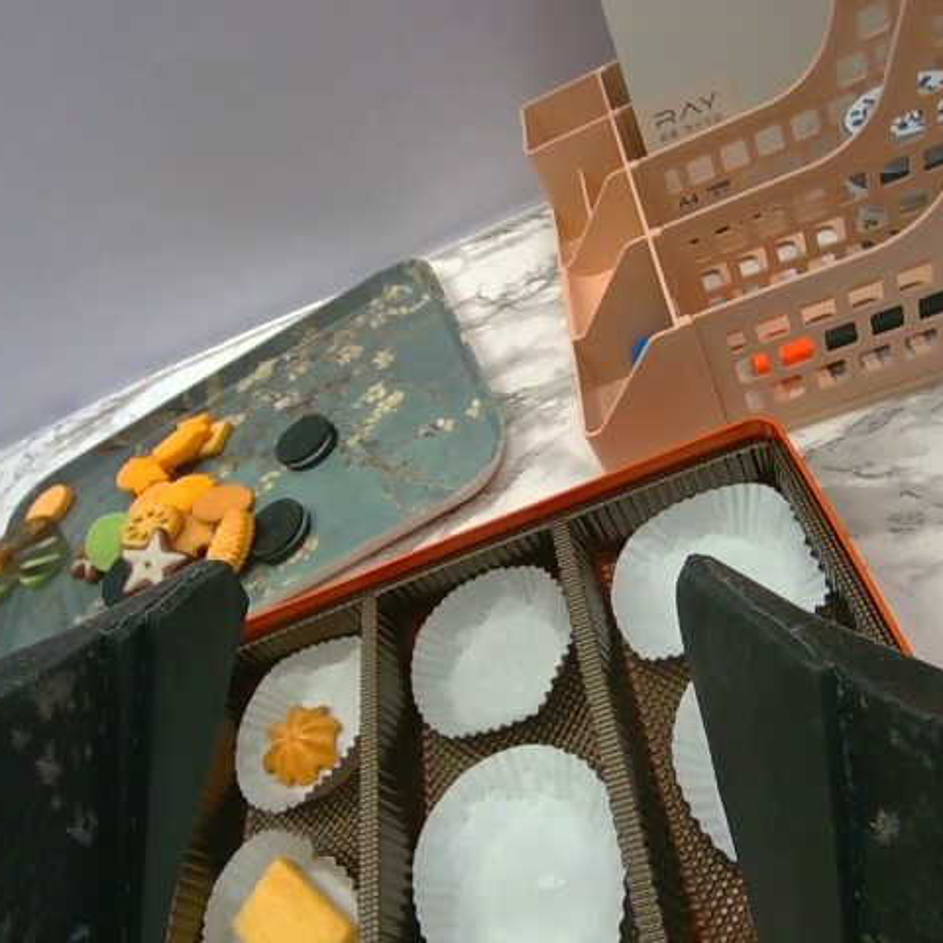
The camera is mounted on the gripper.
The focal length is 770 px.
Q: Of right or left, which half of the picture lacks the yellow square?
A: right
Q: Which way should I slide the picture under the crop box to centre the yellow square, left or right?
A: right
